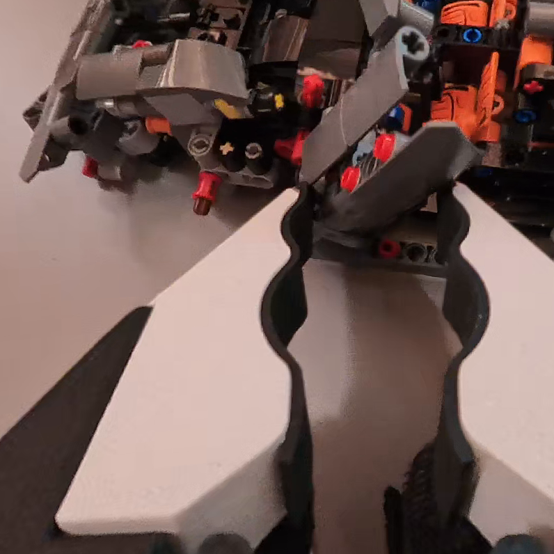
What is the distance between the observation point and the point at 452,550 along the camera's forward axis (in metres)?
0.135

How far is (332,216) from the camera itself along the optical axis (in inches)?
5.64

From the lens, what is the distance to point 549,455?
0.214 ft

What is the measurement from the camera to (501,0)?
0.482ft

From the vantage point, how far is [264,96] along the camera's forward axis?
0.150 m

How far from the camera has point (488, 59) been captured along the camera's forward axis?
143 mm

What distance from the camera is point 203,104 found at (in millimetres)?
155

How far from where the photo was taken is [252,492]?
7.1 cm

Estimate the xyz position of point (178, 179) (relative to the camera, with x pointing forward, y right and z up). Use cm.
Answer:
(19.8, -3.1, 3.4)

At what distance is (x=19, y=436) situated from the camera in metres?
0.080

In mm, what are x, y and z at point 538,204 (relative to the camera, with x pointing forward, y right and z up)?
(143, 73, 20)
